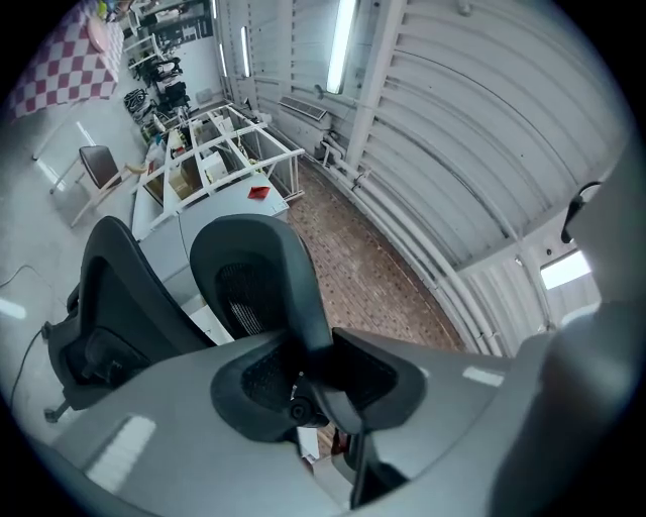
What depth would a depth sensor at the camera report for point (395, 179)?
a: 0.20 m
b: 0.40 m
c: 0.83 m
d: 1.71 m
d
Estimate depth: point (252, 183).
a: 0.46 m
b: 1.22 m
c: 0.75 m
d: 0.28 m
b
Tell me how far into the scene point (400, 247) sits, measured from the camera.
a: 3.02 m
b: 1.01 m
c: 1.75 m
c
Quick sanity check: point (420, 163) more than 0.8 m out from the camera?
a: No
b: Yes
b
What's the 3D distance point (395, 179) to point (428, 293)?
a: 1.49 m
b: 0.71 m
a
